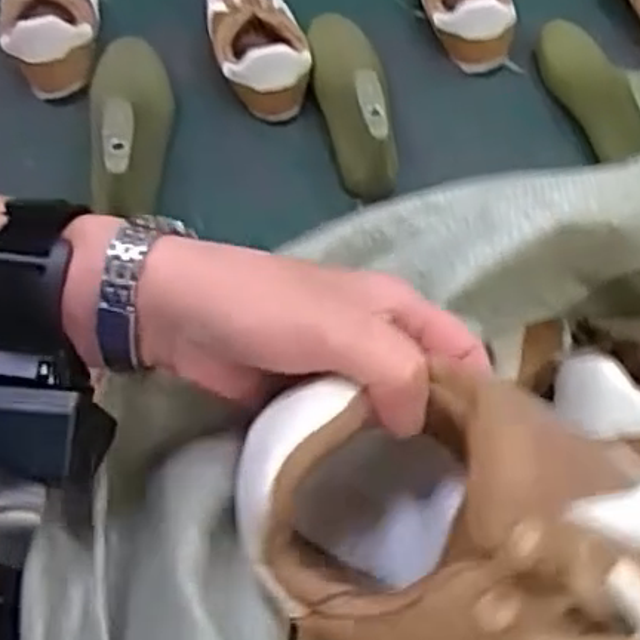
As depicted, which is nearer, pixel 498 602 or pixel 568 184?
pixel 498 602

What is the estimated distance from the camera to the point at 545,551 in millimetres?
259

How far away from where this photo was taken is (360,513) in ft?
1.083

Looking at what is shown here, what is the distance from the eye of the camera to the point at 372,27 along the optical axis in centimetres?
104.3

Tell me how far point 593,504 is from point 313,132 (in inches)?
27.58

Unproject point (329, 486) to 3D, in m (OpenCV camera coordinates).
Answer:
(0.004, 0.059, 0.334)

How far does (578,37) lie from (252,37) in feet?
1.204

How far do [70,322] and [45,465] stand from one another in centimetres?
4.9

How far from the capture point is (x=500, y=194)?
1.404 feet

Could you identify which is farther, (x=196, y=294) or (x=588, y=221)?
(x=588, y=221)

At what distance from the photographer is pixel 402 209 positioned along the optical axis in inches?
16.80

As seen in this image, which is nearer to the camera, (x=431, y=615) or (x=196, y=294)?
(x=431, y=615)

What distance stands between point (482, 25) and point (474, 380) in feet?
2.445

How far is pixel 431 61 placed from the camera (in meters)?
1.025

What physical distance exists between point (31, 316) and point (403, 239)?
18.0 centimetres

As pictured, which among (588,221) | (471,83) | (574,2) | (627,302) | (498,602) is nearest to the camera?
(498,602)

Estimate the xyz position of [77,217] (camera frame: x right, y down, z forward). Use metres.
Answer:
(-0.085, -0.036, 0.317)

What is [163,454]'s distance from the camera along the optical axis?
0.360 metres

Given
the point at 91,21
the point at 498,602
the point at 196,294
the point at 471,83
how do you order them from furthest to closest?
the point at 471,83
the point at 91,21
the point at 196,294
the point at 498,602

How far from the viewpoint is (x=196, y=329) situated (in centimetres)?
30.8

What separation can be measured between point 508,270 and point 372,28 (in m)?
0.712

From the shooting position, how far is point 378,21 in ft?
3.426

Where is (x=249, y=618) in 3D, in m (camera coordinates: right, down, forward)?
(-0.023, 0.098, 0.313)
